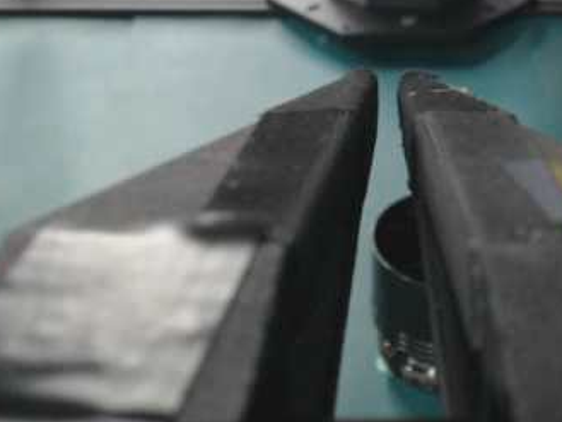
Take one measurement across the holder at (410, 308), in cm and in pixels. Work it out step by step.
Real size ≈ 8.1 cm
Edges: (387, 206), (411, 382)
Size in the image = √((411 − 387)² + (382 − 206)²) = 178 px
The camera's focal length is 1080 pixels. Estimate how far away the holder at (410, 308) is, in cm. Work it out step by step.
Depth = focal length × real size ÷ size in the image = 1080 × 8.1 ÷ 178 = 49.1 cm
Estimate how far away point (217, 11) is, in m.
0.82
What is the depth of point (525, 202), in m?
0.07
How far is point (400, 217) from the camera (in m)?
0.52
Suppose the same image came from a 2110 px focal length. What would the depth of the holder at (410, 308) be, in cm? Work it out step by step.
Depth = focal length × real size ÷ size in the image = 2110 × 8.1 ÷ 178 = 96.0 cm
